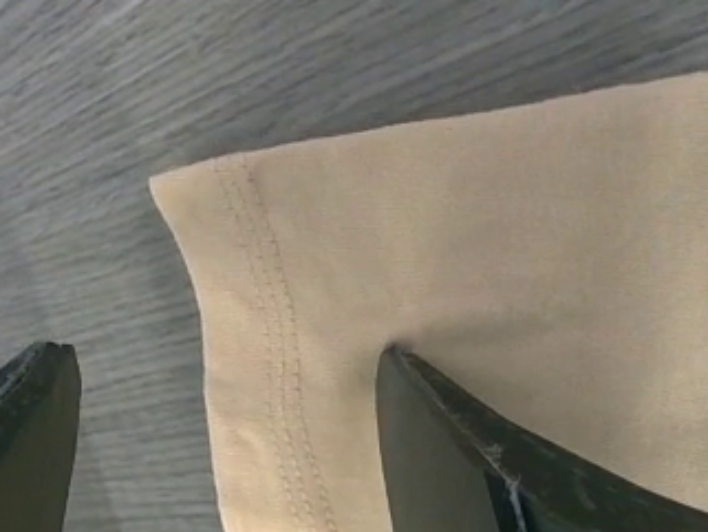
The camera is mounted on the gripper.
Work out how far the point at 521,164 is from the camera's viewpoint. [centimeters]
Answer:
13.3 cm
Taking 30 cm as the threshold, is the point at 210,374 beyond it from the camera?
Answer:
No
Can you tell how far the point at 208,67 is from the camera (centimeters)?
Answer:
16.1 cm
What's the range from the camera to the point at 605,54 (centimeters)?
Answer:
12.5 cm
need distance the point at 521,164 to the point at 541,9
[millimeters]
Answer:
22 mm
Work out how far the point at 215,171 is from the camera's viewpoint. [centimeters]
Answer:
16.1 cm
